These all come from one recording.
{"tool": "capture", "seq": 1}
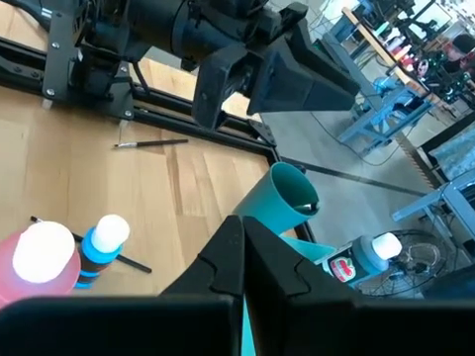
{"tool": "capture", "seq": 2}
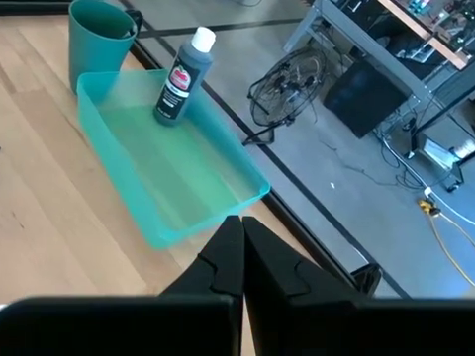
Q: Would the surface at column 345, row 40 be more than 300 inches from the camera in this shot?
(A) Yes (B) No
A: B
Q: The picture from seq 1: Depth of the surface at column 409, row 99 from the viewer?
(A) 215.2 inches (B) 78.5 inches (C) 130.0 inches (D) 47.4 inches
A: C
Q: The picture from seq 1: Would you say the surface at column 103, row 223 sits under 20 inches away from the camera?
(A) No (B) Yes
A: B
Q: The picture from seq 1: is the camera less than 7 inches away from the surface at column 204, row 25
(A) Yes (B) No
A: B
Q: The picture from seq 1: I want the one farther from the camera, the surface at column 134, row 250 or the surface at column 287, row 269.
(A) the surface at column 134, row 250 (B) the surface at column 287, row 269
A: A
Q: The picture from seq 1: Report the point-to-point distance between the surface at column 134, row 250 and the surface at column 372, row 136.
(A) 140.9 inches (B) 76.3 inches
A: A
